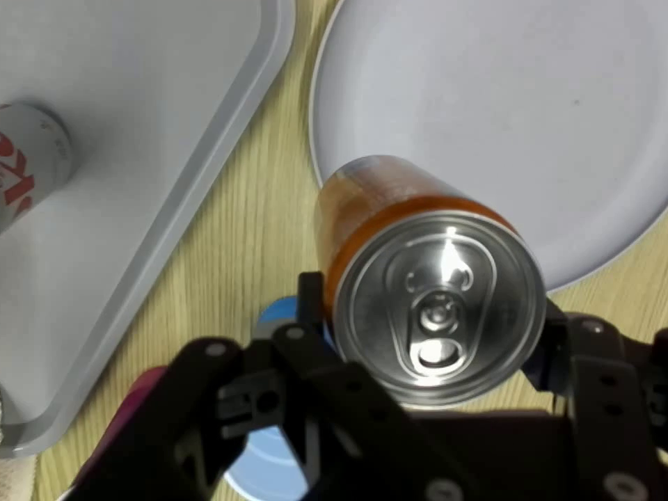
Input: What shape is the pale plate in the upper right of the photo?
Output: The plate is round.
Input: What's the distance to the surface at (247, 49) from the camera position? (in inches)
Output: 11.7 inches
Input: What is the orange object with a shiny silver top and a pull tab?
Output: It is a drink can.
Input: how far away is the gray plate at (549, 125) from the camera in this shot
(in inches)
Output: 13.3 inches
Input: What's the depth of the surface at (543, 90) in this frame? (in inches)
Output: 12.9 inches
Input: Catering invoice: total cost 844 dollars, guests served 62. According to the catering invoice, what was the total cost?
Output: The total cost was 844 dollars.
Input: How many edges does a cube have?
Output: Twelve edges
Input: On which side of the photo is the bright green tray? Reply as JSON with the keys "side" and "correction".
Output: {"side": "left", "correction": "The tray is gray, not bright green."}
